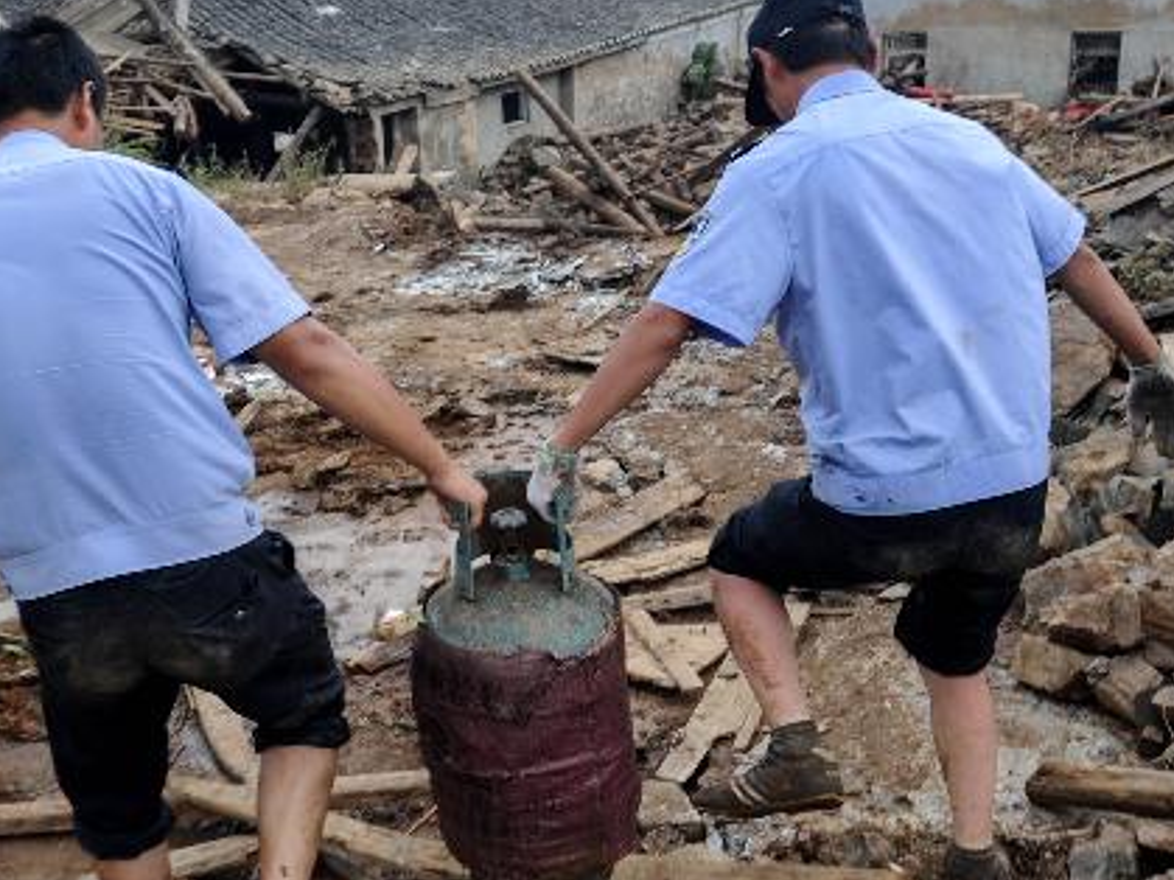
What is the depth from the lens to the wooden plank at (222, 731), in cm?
471.1
